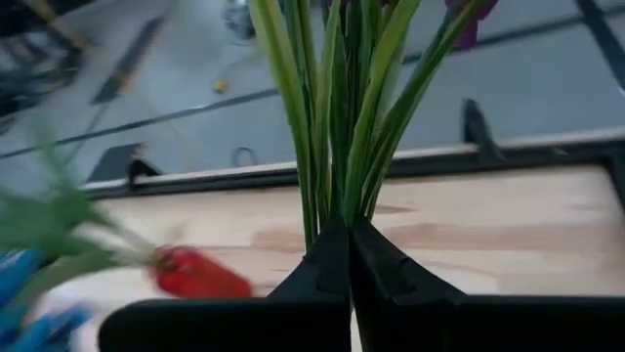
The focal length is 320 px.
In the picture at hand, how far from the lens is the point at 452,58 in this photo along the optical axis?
1.727 metres

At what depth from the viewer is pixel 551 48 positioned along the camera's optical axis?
1.518 m

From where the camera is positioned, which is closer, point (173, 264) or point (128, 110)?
point (173, 264)

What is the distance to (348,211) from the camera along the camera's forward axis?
0.111 m

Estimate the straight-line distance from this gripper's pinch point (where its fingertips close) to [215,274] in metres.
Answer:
0.275

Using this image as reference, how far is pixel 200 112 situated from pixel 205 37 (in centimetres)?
124.5

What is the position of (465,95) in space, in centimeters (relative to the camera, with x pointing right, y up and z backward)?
(73.2, 40.7, -155.0)

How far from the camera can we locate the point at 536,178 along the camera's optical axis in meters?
0.348

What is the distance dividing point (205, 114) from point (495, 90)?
1961 millimetres

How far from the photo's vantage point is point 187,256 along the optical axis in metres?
0.321

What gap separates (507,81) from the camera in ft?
4.935

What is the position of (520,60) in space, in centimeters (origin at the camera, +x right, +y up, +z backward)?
(100.4, 58.2, -154.5)

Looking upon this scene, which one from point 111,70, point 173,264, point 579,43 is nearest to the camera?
point 173,264

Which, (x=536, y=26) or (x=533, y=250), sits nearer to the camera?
(x=533, y=250)

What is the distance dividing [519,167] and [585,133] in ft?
0.248

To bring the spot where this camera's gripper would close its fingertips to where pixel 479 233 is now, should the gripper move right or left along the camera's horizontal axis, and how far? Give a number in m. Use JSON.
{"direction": "right", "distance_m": 0.165}

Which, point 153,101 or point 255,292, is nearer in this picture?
point 255,292

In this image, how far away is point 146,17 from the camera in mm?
4126

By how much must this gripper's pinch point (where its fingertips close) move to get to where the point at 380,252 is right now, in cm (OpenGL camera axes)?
(0.5, 0.0, 3.3)

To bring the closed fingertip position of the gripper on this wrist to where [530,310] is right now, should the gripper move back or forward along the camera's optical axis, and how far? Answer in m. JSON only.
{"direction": "back", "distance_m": 0.075}

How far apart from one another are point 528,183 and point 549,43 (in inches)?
64.35

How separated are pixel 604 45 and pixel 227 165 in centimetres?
203.0

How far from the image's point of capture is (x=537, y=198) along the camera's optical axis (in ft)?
1.102

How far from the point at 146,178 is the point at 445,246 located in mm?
542

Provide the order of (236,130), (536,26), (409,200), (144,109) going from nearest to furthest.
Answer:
(409,200) < (536,26) < (236,130) < (144,109)

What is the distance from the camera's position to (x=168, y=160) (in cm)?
228.2

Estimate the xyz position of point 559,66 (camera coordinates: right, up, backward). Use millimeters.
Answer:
(1121, 518, -1446)
